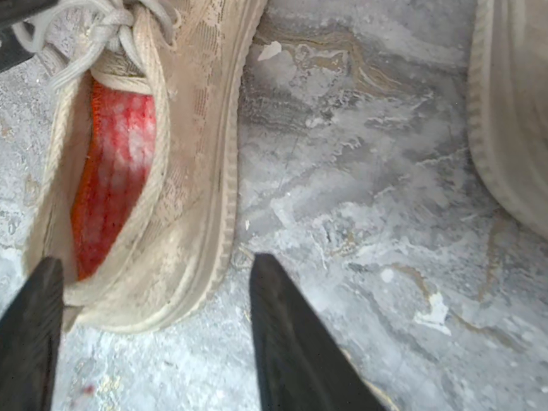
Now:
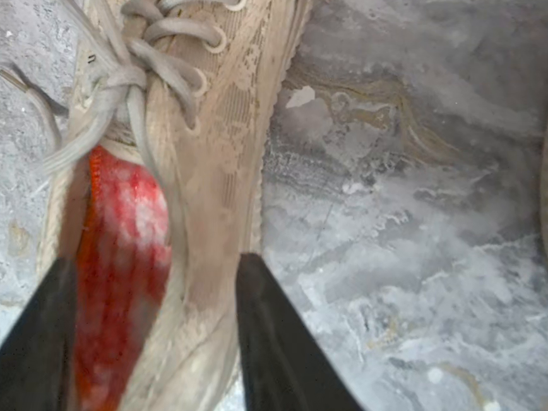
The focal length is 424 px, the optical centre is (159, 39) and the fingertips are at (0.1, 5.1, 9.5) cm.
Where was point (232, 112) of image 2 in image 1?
[202, 43]
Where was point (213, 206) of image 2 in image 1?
[186, 110]
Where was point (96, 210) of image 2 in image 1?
[96, 143]
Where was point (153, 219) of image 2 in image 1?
[142, 143]
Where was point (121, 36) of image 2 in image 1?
out of view
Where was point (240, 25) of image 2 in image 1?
out of view
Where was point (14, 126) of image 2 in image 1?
[29, 95]
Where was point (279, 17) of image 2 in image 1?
out of view
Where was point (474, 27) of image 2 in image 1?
out of view
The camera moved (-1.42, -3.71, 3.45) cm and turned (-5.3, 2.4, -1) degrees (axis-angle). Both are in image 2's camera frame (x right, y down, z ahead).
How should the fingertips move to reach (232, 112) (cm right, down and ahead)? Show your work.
Same point in image 1: (202, 43)
Lens distortion: small
With the camera's turn undone = (202, 43) rotated by (5.3, -2.4, 1) degrees = (184, 4)
Disparity in y = 4 − 112 = -108 px
Pixels from centre = 4 − 39 = -35 px
Depth = (focal length × move down − pixels from centre × move ahead) ÷ disparity = (424 × (-3.71) − (-35) × 3.45) ÷ (-108) = (-1573.04 − (-120.75)) ÷ (-108) = -1452.29 ÷ (-108) = 13.4 cm
Right of the camera ≈ 2.3 cm
Down from the camera ≈ 2.1 cm
From the fingertips = (right, down, depth) − fingertips = (2.3, 2.1, 13.4) − (0.1, 5.1, 9.5) = (2.2, -3.0, 3.9) cm
Between the fingers? no
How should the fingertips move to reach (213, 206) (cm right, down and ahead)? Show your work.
Same point in image 1: (186, 110)
Lens distortion: small
With the camera's turn undone = (186, 110) rotated by (5.3, -2.4, 1) degrees = (167, 70)
Disparity in y = 70 − 206 = -136 px
Pixels from centre = 70 − 39 = 31 px
Depth = (focal length × move down − pixels from centre × move ahead) ÷ disparity = (424 × (-3.71) − 31 × 3.45) ÷ (-136) = (-1573.04 − 106.95) ÷ (-136) = -1679.99 ÷ (-136) = 12.4 cm
Right of the camera ≈ 1.6 cm
Down from the camera ≈ 4.6 cm
From the fingertips = (right, down, depth) − fingertips = (1.6, 4.6, 12.4) − (0.1, 5.1, 9.5) = (1.5, -0.5, 2.9) cm
Between the fingers? no
